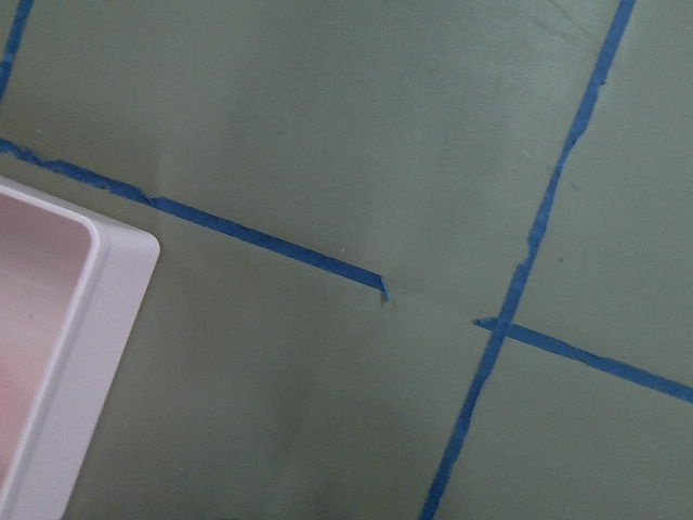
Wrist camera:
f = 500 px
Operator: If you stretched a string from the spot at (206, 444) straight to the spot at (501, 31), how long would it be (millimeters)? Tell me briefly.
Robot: The distance separating the spot at (206, 444) and the spot at (501, 31) is roughly 357 millimetres.
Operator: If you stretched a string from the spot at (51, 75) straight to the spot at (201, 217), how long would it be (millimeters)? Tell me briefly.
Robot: The distance separating the spot at (51, 75) and the spot at (201, 217) is roughly 150 millimetres.
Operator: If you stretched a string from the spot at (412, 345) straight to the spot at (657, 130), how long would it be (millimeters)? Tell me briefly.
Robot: The distance separating the spot at (412, 345) and the spot at (657, 130) is roughly 223 millimetres.
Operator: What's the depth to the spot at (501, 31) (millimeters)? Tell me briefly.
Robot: From the lens, the spot at (501, 31) is about 344 millimetres away.
